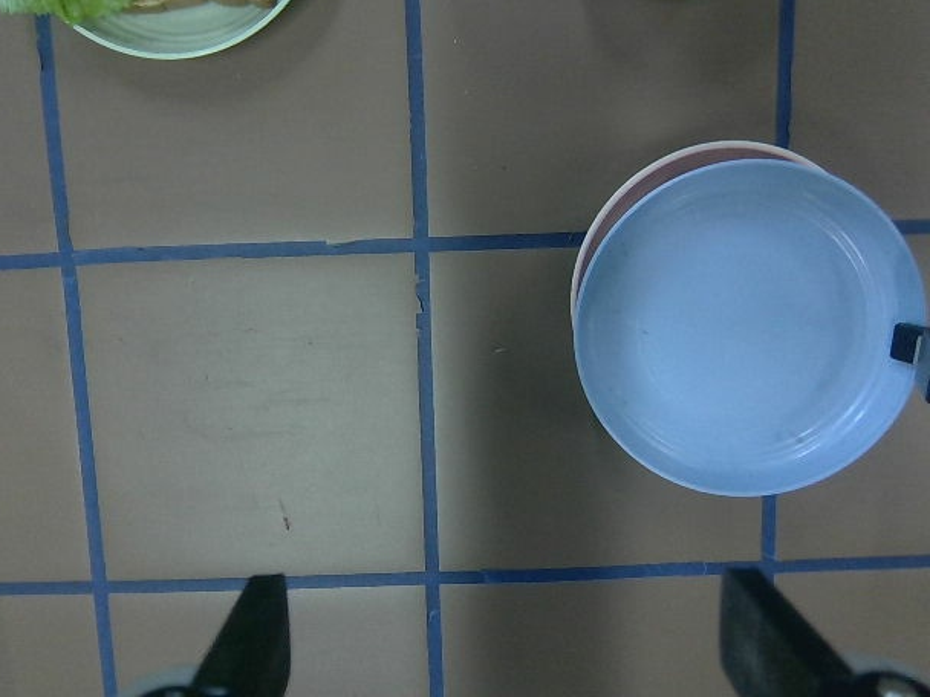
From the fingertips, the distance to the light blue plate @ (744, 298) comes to 14.6 inches.
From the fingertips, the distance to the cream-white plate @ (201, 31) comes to 16.4 inches.
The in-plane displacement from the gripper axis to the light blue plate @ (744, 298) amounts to 7.2 inches right and 1.8 inches up.
